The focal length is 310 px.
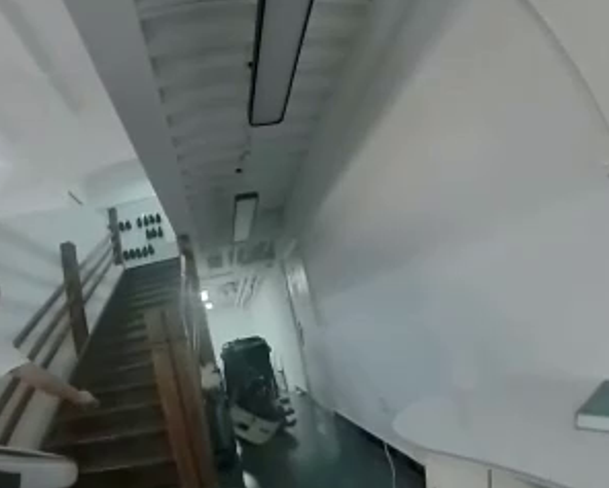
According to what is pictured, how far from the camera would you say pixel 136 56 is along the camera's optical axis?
1.250 metres

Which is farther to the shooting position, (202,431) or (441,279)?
(441,279)

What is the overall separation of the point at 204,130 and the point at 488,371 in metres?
2.262

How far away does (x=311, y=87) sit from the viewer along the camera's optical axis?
2.213 metres

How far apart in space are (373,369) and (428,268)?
3.494 ft

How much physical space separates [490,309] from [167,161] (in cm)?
208.0

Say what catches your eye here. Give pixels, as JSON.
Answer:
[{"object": "table", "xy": [517, 431]}]

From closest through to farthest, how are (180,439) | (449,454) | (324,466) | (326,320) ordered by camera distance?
(449,454)
(180,439)
(324,466)
(326,320)

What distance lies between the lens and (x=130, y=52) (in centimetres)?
121.4

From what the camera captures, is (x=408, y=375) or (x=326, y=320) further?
(x=326, y=320)

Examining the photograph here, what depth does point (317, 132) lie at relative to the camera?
8.826ft

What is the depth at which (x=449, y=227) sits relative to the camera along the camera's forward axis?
142.7 centimetres

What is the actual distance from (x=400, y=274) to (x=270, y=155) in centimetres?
167.0

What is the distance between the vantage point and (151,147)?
187.5cm

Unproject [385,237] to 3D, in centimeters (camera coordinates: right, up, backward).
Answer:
(49.0, 4.5, -197.0)

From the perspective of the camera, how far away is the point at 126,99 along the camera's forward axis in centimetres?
143.7

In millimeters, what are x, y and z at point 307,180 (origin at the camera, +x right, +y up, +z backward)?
(37, 617, -3151)

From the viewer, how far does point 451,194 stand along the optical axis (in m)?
1.392
